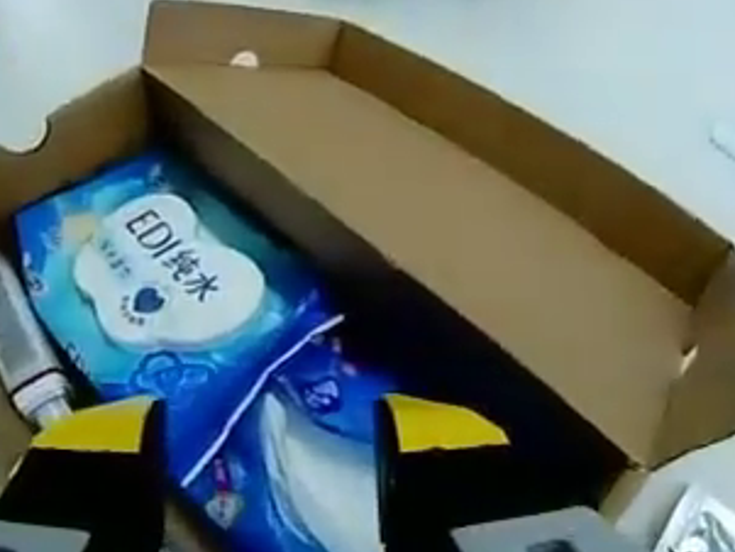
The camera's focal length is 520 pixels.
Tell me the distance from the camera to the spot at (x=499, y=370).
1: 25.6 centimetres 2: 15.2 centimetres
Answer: 2
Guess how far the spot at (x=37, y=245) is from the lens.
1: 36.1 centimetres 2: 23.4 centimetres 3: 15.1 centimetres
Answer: 2
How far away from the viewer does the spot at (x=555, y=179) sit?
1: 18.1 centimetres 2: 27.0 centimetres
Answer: 2
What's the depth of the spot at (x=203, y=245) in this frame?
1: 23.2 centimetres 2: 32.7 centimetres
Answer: 1
